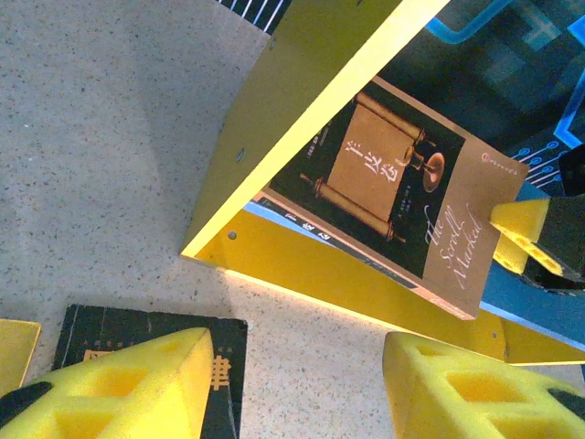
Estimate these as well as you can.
The spot at column 353, row 146 appears at a camera distance of 10.1 in.
Relative to the camera, the spot at column 524, row 135 sits at a depth of 24.4 in.
As the crow flies, the black book @ column 110, row 328 to the brown-black book @ column 394, row 174 is 9.9 in.
Out of the spot at column 173, row 99 and the brown-black book @ column 394, row 174, the one further from the camera is the spot at column 173, row 99.
Measured from the camera, the black book @ column 110, row 328 is 11.0 in away.
The distance between the lens and the spot at column 109, row 350 is 10.8 in.
The spot at column 15, row 240 has a depth from the camera of 11.1 in.
